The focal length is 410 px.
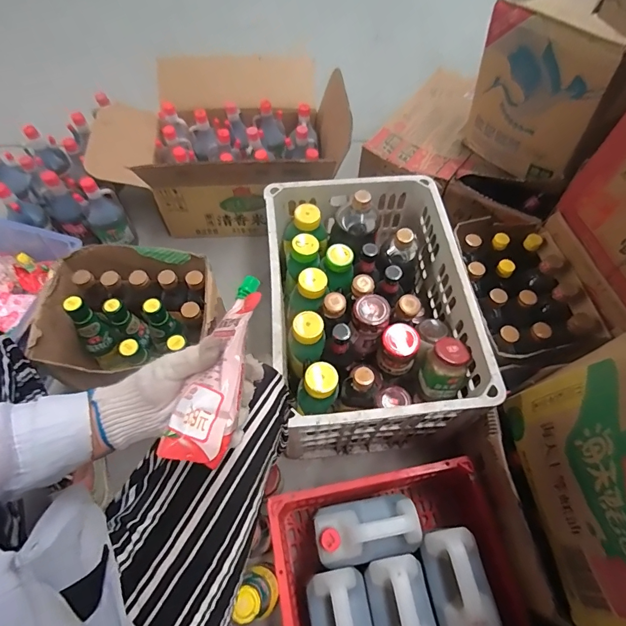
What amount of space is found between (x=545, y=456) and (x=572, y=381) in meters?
0.108

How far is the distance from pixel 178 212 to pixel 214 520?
2.592ft

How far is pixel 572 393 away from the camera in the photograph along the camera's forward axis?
1.721 feet

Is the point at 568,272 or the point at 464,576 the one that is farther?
the point at 568,272

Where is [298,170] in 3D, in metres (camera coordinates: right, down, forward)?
(-0.032, -0.303, 0.861)

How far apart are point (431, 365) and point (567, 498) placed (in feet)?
0.871

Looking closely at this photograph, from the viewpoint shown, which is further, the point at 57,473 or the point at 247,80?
the point at 247,80

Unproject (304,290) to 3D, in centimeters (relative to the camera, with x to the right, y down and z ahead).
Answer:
(-1.5, -4.0, 74.0)

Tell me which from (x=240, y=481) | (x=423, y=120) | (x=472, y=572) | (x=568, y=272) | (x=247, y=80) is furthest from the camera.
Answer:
(x=247, y=80)

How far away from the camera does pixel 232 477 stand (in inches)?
15.93

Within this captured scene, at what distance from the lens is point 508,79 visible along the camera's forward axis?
756 mm

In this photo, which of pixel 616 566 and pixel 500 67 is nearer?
pixel 616 566

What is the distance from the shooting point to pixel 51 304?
713mm

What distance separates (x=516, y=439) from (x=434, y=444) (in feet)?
0.699

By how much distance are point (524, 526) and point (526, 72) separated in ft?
2.472

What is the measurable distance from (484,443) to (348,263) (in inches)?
15.42

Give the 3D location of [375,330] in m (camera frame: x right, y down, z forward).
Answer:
(0.110, 0.032, 0.717)

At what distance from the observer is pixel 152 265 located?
76.0 cm

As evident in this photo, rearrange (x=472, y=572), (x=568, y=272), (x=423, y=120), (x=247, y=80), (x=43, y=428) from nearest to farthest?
(x=43, y=428) < (x=472, y=572) < (x=568, y=272) < (x=423, y=120) < (x=247, y=80)

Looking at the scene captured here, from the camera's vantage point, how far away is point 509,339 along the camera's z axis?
0.699 m

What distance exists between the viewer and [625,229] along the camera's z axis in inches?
25.83

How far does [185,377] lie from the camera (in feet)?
1.246

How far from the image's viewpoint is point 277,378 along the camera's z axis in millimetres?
464
